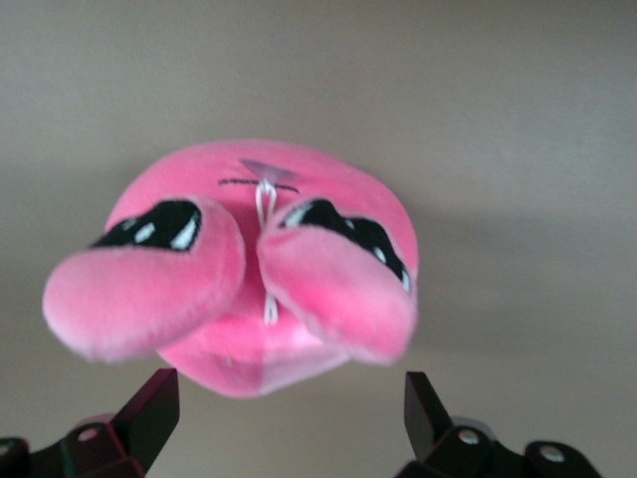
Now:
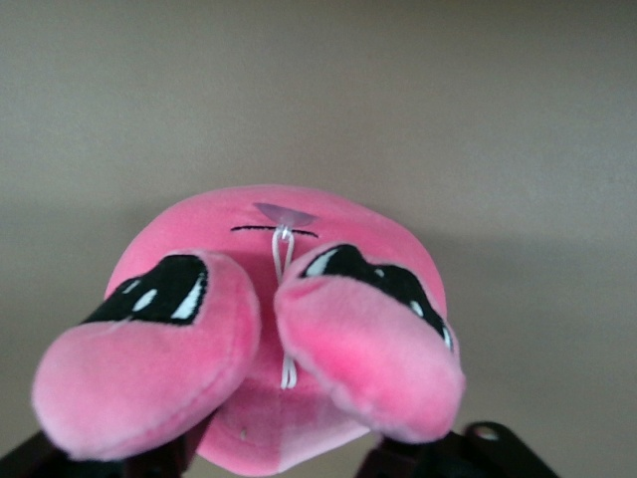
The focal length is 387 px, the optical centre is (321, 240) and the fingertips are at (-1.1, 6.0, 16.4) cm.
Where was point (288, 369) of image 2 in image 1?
[270, 307]
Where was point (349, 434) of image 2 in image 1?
[324, 365]
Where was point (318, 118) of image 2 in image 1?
[306, 73]
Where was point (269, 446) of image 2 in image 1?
[252, 372]
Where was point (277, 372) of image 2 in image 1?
[260, 310]
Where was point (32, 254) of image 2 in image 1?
[27, 202]
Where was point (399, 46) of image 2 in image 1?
[386, 4]
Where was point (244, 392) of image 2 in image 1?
[231, 327]
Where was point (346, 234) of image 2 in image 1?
[324, 190]
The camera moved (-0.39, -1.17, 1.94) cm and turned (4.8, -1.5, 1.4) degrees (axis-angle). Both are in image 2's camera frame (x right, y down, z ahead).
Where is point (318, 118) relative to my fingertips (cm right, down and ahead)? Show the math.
In image 1: (306, 73)
Lens distortion: small
Without the rotation = (306, 73) rotated by (-4.8, 1.5, -1.4) degrees = (313, 111)
Shift in y = 111 - 118 = -7 px, too small to triangulate
Estimated depth ~ 26.8 cm
Right of the camera = (x - centre x) * depth / focal length = (318 - 321) * 26.8 / 387 = -0.2 cm
Down from the camera = (y - centre y) * depth / focal length = (118 - 240) * 26.8 / 387 = -8.4 cm
Offset = (right, down, depth) - fingertips = (-0.2, -8.4, 26.8) - (-1.1, 6.0, 16.4) = (0.9, -14.4, 10.4) cm
Between the fingers? no
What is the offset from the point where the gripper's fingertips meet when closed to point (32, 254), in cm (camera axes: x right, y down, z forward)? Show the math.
In image 1: (27, 202)
Lens distortion: small, but the shift is too small to rely on once the turn is undone
Estimated depth ~ 27.9 cm
Right of the camera ~ -21.1 cm
Down from the camera ~ 1.0 cm
Offset = (right, down, depth) - fingertips = (-21.1, 1.0, 27.9) - (-1.1, 6.0, 16.4) = (-20.0, -5.0, 11.5) cm
Between the fingers? no
